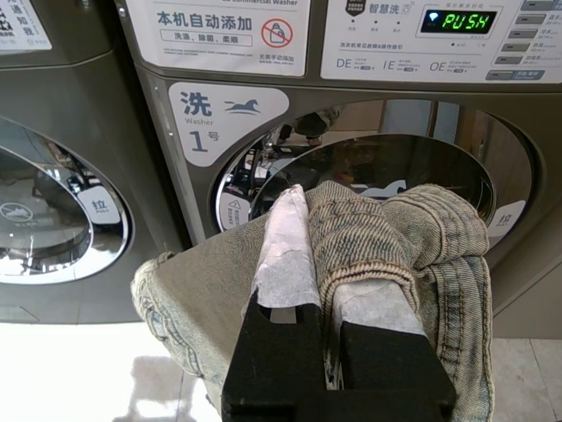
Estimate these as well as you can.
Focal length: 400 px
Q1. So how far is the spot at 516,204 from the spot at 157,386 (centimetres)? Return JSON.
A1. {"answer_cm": 95}

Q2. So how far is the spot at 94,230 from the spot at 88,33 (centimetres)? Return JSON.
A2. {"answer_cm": 40}

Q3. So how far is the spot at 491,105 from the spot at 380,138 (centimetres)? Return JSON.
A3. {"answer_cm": 13}

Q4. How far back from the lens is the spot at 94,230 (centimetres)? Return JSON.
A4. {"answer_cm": 75}

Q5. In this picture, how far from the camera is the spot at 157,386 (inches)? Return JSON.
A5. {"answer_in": 42}

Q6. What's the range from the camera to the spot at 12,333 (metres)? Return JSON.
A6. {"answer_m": 1.13}

